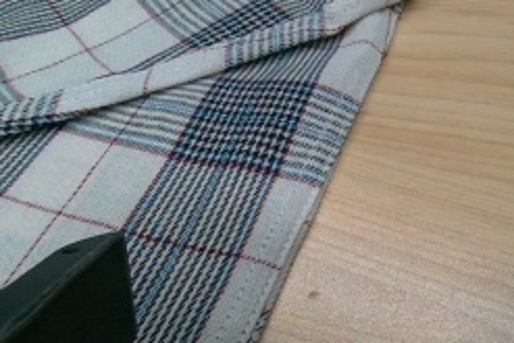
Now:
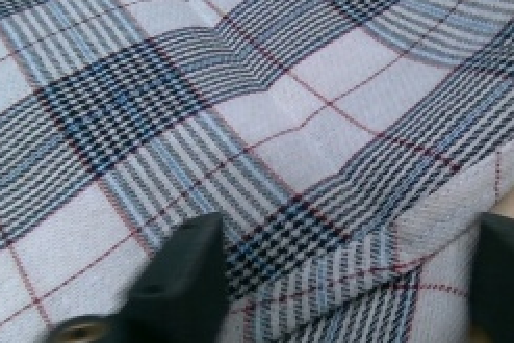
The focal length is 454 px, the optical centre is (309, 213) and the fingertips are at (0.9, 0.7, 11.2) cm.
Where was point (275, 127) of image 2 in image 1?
out of view
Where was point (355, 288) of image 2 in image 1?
[297, 37]
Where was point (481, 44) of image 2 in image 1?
out of view
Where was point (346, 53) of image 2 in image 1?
out of view
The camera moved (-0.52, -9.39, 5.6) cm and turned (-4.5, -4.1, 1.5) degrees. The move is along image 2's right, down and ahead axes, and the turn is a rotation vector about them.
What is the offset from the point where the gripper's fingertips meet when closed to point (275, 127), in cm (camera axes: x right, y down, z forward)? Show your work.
Same point in image 1: out of view, so can't triangulate
Estimated depth ~ 12.9 cm
Right of the camera = (x - centre x) * depth / focal length = (275 - 309) * 12.9 / 454 = -1.0 cm
Down from the camera = (y - centre y) * depth / focal length = (127 - 213) * 12.9 / 454 = -2.4 cm
Offset = (right, down, depth) - fingertips = (-1.0, -2.4, 12.9) - (0.9, 0.7, 11.2) = (-1.9, -3.1, 1.7) cm
Would closing now pinch that exact spot? no
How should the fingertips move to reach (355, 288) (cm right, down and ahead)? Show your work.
Same point in image 1: (297, 37)
Lens distortion: small
Without the rotation = (297, 37) rotated by (4.5, 4.1, -1.5) degrees = (324, -6)
Disparity in y = -6 - 288 = -294 px
Pixels from centre = -6 - 213 = -219 px
Depth = (focal length * move down - pixels from centre * move ahead) / disparity = (454 * (-9.39) - (-219) * 5.6) / (-294) = (-4263.06 - (-1226.4)) / (-294) = -3036.66 / (-294) = 10.3 cm
Right of the camera = (x - centre x) * depth / focal length = (355 - 309) * 10.3 / 454 = 1.0 cm
Down from the camera = (y - centre y) * depth / focal length = (288 - 213) * 10.3 / 454 = 1.7 cm
Offset = (right, down, depth) - fingertips = (1.0, 1.7, 10.3) - (0.9, 0.7, 11.2) = (0.1, 1.0, -0.9) cm
Would closing now pinch that exact spot? yes
